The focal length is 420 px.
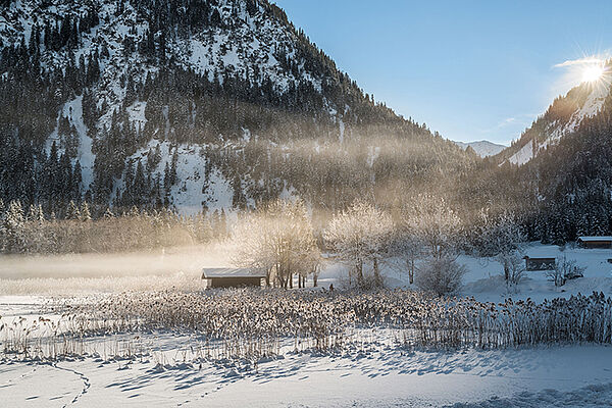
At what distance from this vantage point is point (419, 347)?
38.5 ft

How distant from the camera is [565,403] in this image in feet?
23.0

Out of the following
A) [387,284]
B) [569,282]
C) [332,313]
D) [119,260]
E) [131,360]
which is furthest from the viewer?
[119,260]

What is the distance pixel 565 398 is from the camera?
721 centimetres

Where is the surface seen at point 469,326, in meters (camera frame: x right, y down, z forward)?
(5.18, 3.89, 13.27)

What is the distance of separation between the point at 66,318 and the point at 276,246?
21.2m

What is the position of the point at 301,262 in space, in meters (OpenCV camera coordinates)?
(-0.46, 5.84, 41.75)

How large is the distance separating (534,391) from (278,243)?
32.0 meters

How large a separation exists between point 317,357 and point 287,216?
1178 inches

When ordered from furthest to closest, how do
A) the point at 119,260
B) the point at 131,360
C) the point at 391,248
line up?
the point at 119,260, the point at 391,248, the point at 131,360

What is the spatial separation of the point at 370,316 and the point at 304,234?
24.5m

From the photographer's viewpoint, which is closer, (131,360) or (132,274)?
(131,360)

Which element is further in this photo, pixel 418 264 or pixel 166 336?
pixel 418 264

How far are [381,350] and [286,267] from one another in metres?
28.8

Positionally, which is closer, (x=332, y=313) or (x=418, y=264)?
(x=332, y=313)

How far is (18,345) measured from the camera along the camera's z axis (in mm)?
12531

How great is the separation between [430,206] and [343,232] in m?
15.2

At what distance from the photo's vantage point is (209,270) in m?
42.8

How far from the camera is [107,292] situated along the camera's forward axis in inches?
1526

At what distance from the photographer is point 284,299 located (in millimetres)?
20438

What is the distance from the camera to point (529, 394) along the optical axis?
738 cm

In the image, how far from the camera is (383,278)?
126 ft

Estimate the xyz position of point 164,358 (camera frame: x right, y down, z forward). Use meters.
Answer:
(-3.66, 4.00, 10.86)
